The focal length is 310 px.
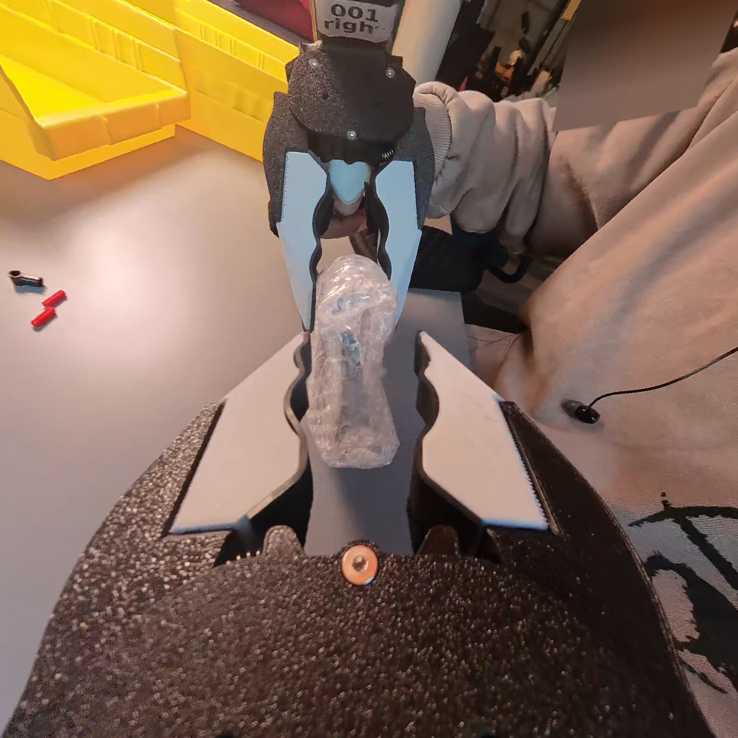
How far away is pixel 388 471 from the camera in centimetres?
22.3

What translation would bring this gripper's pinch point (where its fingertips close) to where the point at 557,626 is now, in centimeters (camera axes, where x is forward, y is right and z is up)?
(-10.7, 2.8, -5.2)

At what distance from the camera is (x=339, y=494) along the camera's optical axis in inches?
7.96

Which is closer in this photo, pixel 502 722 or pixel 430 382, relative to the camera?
pixel 502 722

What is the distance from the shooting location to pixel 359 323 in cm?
13.7

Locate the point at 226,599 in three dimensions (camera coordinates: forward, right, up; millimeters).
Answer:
(48, -22, -36)

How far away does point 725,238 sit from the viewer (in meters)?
0.183

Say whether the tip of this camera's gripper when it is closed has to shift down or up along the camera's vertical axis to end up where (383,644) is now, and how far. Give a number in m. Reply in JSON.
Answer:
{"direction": "down", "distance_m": 0.053}

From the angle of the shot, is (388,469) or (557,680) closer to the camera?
(557,680)

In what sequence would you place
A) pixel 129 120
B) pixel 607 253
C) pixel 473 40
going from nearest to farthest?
pixel 607 253 → pixel 129 120 → pixel 473 40

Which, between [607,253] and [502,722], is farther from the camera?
[607,253]

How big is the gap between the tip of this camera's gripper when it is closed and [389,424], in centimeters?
4.6

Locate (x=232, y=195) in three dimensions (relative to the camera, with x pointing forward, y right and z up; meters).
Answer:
(0.367, -0.162, 0.206)

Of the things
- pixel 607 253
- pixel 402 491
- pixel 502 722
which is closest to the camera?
pixel 502 722

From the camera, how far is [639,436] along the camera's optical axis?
184mm

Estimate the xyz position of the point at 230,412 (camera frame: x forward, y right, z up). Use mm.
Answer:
(90, -40, -13)

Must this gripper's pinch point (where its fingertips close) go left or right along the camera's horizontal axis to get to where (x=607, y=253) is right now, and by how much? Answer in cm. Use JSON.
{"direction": "right", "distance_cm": 19.3}

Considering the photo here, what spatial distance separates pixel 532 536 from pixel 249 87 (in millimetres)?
514

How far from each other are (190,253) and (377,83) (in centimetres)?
21.1

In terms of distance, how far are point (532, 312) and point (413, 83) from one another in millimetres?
216

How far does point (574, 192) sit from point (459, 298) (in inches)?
6.13

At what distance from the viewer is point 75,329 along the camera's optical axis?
208mm

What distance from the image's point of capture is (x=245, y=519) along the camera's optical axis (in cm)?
6.2

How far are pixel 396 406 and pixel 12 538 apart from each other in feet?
0.742

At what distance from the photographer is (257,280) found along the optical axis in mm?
296

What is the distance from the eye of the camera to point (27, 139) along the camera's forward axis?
0.251 m

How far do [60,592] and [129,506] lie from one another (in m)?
0.131
